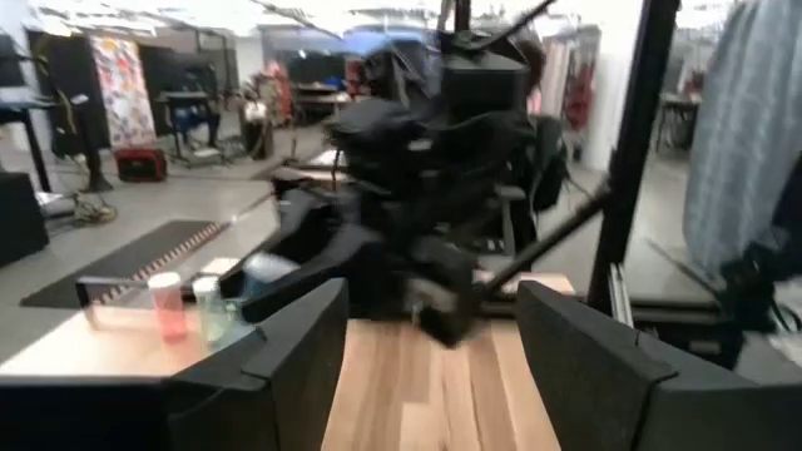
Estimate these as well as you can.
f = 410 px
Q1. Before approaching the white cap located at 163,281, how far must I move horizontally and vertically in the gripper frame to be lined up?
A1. left: 23.5 centimetres; down: 11.9 centimetres

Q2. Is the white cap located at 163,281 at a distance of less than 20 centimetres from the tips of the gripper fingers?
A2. nope

